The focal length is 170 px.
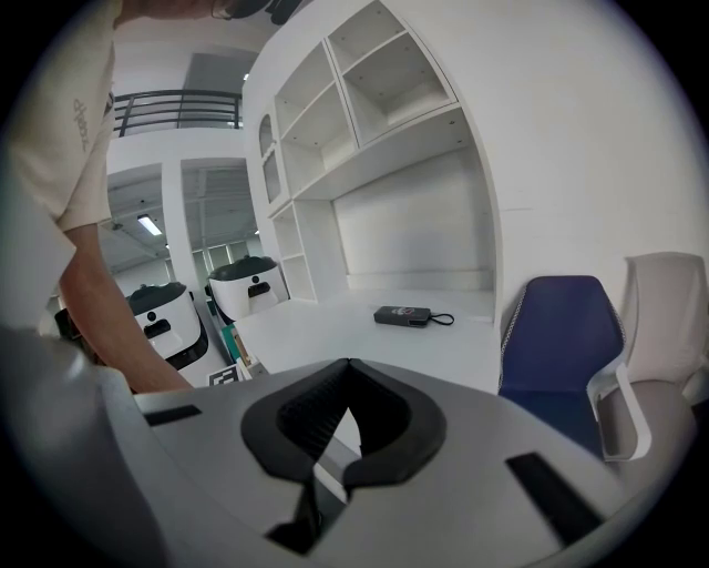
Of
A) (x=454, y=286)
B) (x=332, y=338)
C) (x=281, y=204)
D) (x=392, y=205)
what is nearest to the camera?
(x=332, y=338)

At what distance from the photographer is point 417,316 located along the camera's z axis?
1.386ft

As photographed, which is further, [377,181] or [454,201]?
[377,181]

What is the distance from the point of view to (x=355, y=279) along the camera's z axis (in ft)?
2.976

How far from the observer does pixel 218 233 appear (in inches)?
180.99

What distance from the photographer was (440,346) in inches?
12.82

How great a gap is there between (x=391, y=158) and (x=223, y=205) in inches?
155.00

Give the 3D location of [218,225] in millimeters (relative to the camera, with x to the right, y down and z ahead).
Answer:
(-3789, -1517, 3925)

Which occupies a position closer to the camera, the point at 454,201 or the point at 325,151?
the point at 454,201

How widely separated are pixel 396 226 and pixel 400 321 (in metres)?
0.410

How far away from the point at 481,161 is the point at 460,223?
11.34 inches

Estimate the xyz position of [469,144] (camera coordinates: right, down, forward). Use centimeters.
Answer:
(37.7, -43.0, 38.4)

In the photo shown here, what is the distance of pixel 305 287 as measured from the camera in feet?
3.386

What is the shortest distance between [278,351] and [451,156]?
83.4cm

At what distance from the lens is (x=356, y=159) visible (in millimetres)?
453

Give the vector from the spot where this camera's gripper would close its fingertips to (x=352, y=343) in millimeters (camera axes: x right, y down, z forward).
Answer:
(10, 115, 314)

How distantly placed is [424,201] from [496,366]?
563 mm

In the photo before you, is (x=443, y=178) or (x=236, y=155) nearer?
(x=443, y=178)

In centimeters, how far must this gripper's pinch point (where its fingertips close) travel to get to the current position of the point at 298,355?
35.7

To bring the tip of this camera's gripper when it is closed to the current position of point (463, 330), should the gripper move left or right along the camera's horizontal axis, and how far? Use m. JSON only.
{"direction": "right", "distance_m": 0.279}

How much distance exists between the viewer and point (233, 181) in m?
2.162

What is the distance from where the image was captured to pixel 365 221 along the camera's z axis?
77.2cm

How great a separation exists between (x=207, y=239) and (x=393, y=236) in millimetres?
6266

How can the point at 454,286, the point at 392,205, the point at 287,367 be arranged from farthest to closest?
the point at 392,205
the point at 454,286
the point at 287,367

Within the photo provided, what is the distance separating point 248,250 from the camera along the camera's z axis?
585.9cm

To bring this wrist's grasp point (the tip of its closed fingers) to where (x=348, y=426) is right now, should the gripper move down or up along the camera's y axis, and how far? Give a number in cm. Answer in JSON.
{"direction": "down", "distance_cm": 16.3}

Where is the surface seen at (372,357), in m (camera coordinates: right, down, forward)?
(0.047, 0.174, 0.348)
